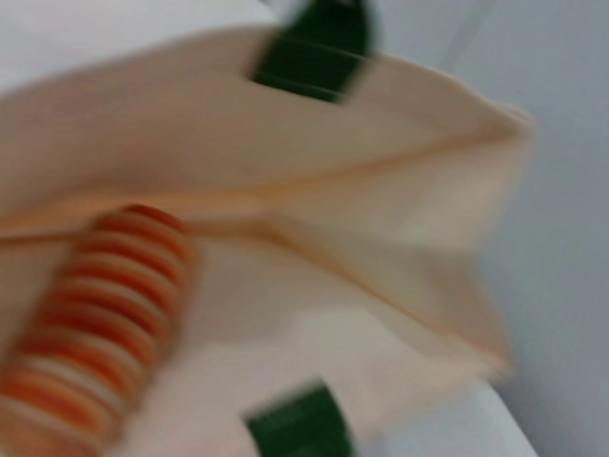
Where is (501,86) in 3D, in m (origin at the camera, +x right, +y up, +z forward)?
(0.136, 0.103, 0.415)

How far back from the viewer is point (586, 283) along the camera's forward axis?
37.4cm

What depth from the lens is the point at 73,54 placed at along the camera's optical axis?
0.483 metres

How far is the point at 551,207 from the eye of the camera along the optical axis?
0.396m

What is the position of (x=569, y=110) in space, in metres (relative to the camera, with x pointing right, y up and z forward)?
(0.169, 0.078, 0.380)

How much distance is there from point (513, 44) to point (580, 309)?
0.189 m

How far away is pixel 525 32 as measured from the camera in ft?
1.321

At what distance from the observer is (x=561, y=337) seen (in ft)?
1.276

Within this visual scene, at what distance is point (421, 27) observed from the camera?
1.595 feet

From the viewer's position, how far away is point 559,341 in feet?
1.281

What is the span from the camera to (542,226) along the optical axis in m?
0.402

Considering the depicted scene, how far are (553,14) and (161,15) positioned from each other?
1.201 feet

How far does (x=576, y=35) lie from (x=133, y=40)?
0.367 metres

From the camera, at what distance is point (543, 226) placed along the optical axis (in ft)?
1.318

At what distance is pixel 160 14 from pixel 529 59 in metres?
0.357

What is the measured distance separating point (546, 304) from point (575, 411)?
7.1 cm

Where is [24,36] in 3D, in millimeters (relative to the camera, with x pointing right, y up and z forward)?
(-235, 158, 476)

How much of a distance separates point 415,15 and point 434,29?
2.7 centimetres
